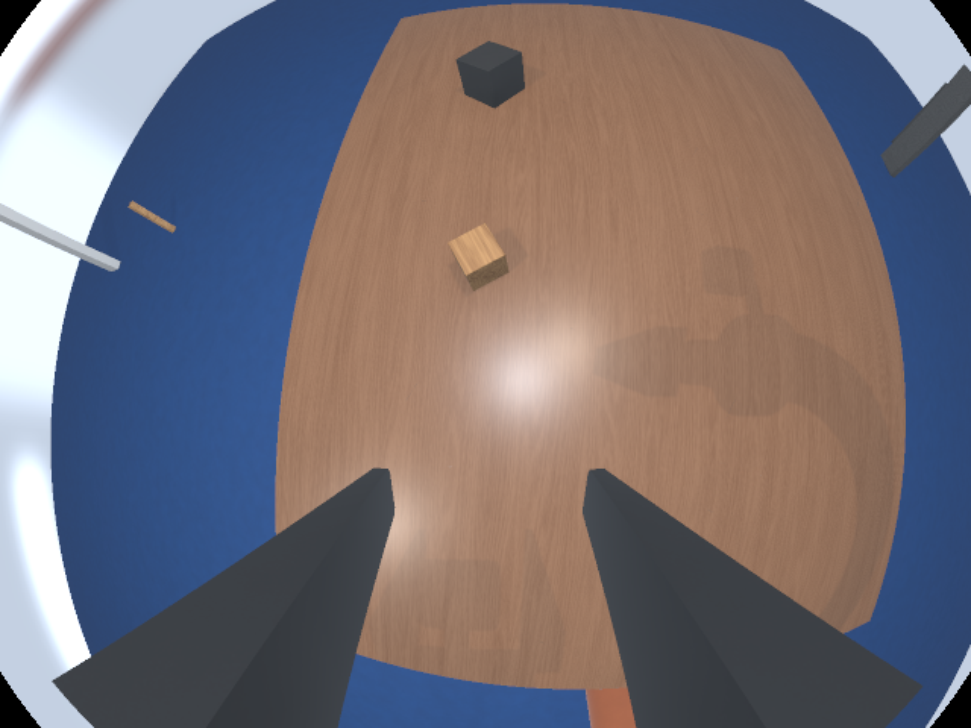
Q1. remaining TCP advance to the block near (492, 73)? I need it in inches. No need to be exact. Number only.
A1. 11

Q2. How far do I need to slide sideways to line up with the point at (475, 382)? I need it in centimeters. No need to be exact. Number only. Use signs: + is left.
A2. 1

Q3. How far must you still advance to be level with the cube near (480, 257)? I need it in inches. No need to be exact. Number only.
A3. 8

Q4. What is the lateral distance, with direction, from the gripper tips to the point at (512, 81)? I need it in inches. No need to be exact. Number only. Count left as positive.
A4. -1

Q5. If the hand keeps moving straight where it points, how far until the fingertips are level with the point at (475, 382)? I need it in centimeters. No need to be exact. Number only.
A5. 19

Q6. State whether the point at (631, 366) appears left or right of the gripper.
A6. right

